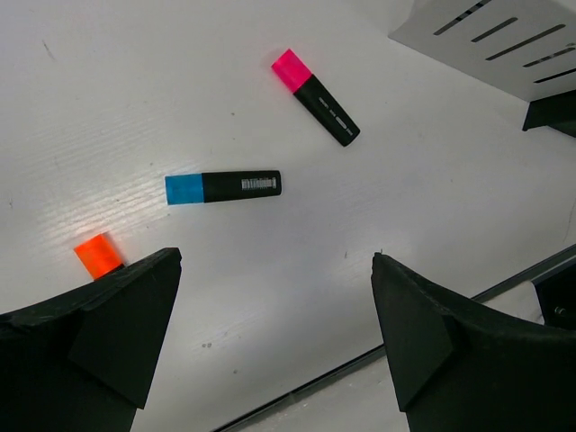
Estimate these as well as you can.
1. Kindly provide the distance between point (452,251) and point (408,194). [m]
0.086 metres.
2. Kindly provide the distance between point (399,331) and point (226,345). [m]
0.270 metres.
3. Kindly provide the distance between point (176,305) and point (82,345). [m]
0.265 metres.
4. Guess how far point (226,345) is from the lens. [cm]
34.7 centimetres.
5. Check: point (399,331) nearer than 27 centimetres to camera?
Yep.
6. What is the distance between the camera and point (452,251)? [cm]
39.5 centimetres.
